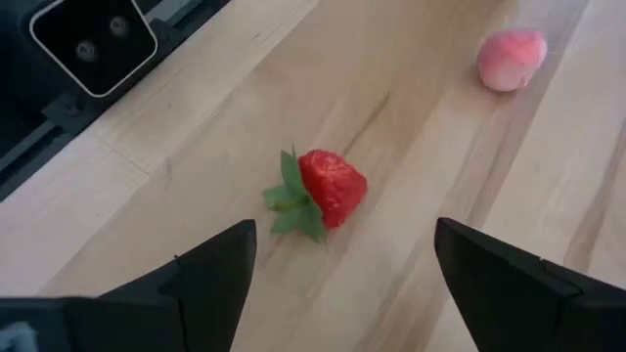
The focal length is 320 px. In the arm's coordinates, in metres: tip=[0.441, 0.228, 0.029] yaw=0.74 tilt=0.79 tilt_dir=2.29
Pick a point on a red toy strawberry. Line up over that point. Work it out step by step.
Red toy strawberry: at (331, 186)
Going straight down, the gripper lands at: (336, 249)
Offset right in the picture ≈ -0.004 m
Offset up in the picture ≈ 0.018 m
Picture right, in the arm's axes = (cos(yaw), sin(yaw)) = (cos(0.74), sin(0.74)) = (0.738, 0.674)
Picture up, in the arm's axes = (-sin(yaw), cos(yaw)) = (-0.674, 0.738)
Move = offset right × picture right + offset up × picture up = -0.004 × (0.738, 0.674) + 0.018 × (-0.674, 0.738) = (-0.015, 0.011) m
Target = tip + move = (0.441, 0.228) + (-0.015, 0.011) = (0.426, 0.239) m
Distance to move = √((-0.015)² + 0.011²) = 0.019 m
Lined up before the move (within 0.02 m)? 0.019 < 0.02, so yes
